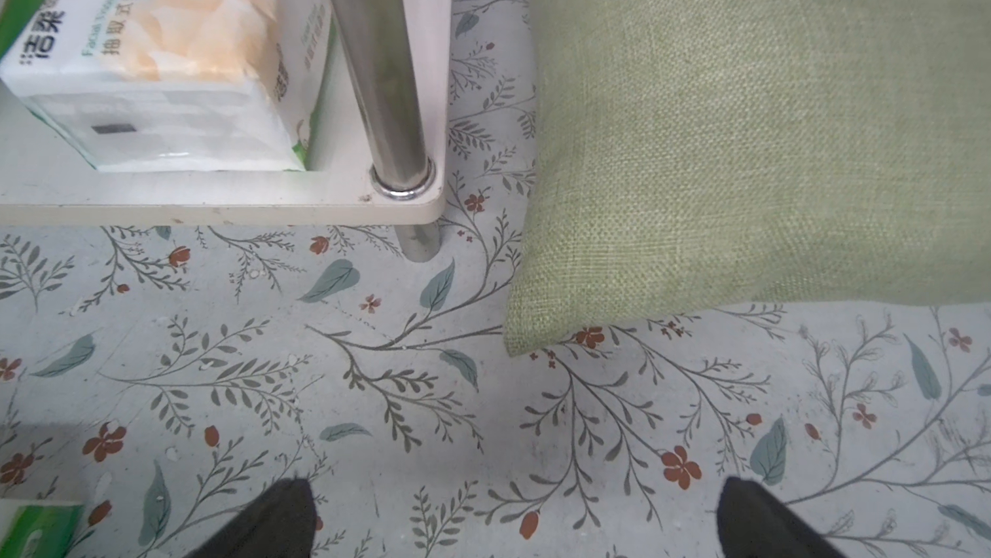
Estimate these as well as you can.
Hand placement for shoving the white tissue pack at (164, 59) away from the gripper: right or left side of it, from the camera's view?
Right.
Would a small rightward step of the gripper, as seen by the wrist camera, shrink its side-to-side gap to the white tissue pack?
No.
